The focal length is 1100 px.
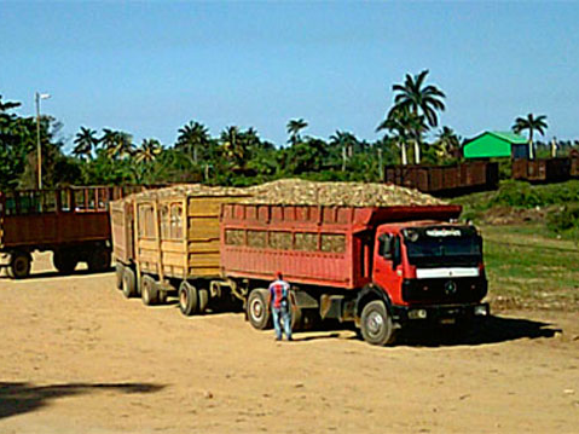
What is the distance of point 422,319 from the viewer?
2024 centimetres

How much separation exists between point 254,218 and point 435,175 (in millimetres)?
41838

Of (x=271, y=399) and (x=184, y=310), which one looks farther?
(x=184, y=310)

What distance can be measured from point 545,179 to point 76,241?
132 feet

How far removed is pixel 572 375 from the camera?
1761 cm

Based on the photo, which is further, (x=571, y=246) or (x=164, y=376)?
(x=571, y=246)

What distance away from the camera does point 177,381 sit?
56.5ft

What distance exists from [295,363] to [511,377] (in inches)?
151

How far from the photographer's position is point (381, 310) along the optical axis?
68.3 feet

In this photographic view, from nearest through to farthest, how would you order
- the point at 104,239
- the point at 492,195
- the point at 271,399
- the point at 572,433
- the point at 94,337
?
the point at 572,433 < the point at 271,399 < the point at 94,337 < the point at 104,239 < the point at 492,195

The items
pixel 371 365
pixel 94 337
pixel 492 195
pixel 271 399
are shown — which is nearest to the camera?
pixel 271 399

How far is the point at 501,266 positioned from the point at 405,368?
17785mm

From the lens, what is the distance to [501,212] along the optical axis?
5966 cm

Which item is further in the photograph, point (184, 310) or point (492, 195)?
point (492, 195)

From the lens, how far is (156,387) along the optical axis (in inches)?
652

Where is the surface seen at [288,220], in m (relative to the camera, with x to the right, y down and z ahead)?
(-0.03, 0.08, 23.03)

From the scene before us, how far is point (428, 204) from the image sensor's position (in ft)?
72.6

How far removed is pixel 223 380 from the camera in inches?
682

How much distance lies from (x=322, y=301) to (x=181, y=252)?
16.3 feet

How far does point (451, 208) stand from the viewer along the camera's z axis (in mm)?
22265

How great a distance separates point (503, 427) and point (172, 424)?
13.0 ft

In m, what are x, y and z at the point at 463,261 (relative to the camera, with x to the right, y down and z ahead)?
(3.22, 0.83, 20.50)

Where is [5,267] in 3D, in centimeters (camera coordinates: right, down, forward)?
(-971, 174, 3765)
